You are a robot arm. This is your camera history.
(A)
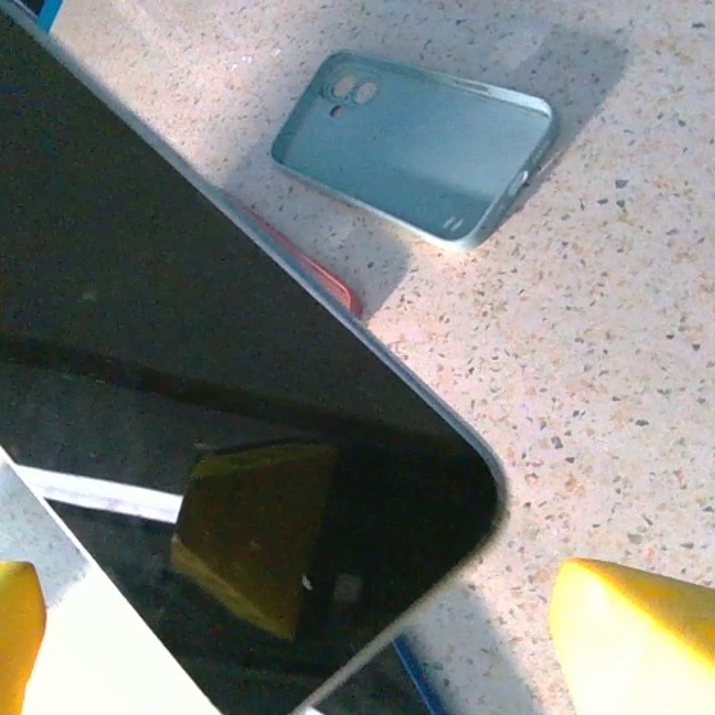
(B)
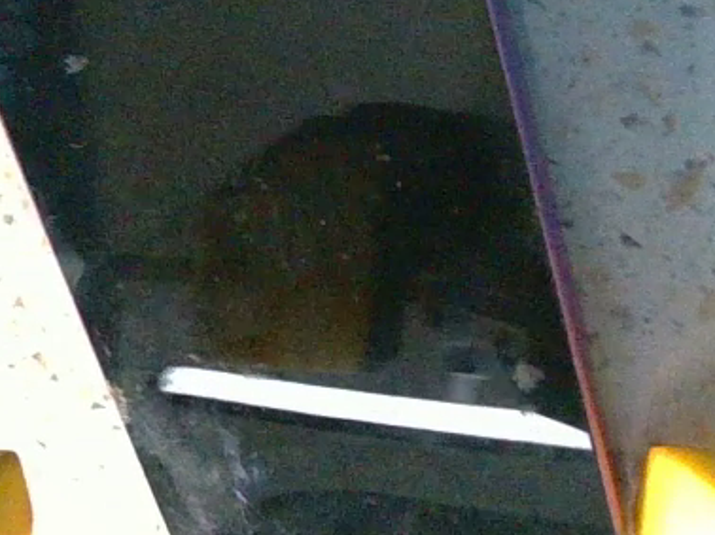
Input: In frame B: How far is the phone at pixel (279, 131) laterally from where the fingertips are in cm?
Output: 0.7 cm to the left
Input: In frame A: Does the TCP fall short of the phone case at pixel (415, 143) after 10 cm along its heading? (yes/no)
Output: yes
